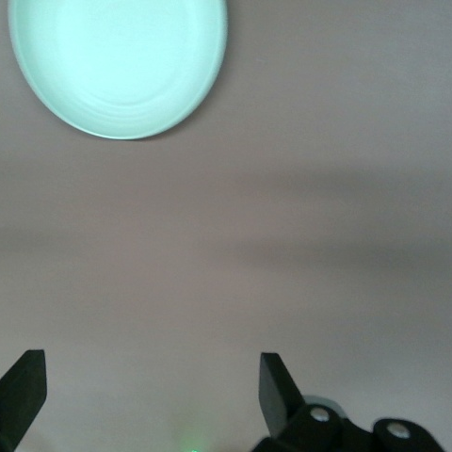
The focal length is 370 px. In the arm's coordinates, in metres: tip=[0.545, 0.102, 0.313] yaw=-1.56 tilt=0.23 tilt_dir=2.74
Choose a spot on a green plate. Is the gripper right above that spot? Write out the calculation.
Green plate: pixel (119, 67)
Going straight down, the gripper lands at: (191, 195)
Gap right in the image ≈ -0.082 m
Gap up in the image ≈ 0.151 m
Image right, in the arm's axes = (cos(yaw), sin(yaw)) = (cos(-1.56), sin(-1.56)) = (0.011, -1.000)
Image up, in the arm's axes = (-sin(yaw), cos(yaw)) = (1.000, 0.011)
Move = gap right · image right + gap up · image up = -0.082 · (0.011, -1.000) + 0.151 · (1.000, 0.011) = (0.150, 0.084) m
New position = tip + move = (0.545, 0.102) + (0.150, 0.084) = (0.695, 0.186) m
Distance to move = √(0.150² + 0.084²) = 0.172 m
Lined up (within 0.02 m)? 0.172 ≥ 0.02, so no
